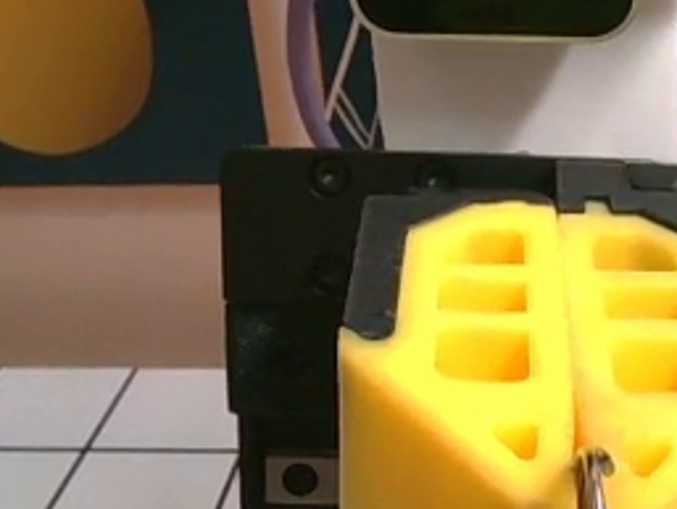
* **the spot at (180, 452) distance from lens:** 665 mm
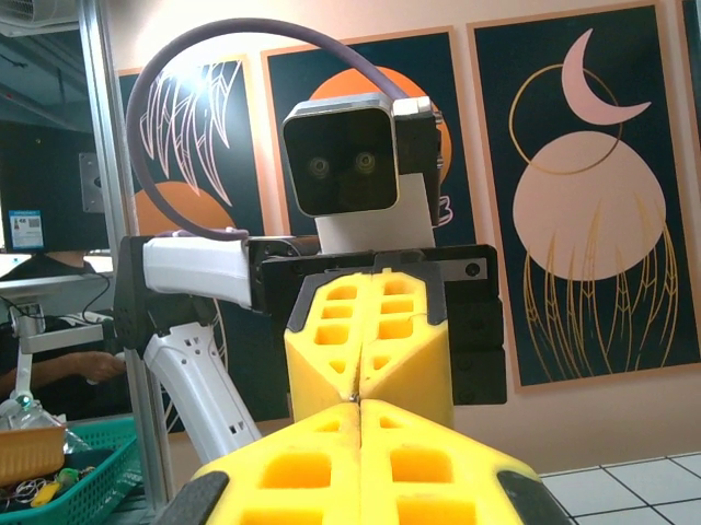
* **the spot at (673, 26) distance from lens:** 714 mm
